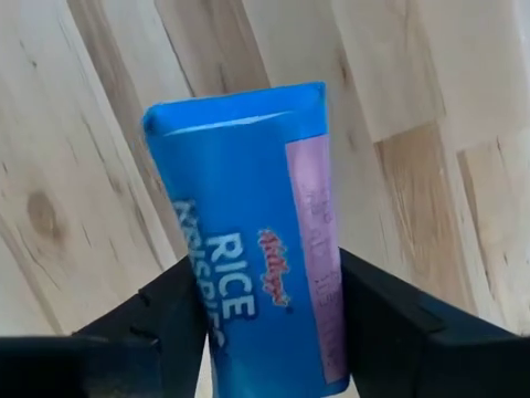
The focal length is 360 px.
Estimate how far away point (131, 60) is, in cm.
19.6
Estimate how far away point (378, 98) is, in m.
0.199
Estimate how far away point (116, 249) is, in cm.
21.9
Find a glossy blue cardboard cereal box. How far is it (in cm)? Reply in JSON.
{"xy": [240, 144], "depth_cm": 7.2}
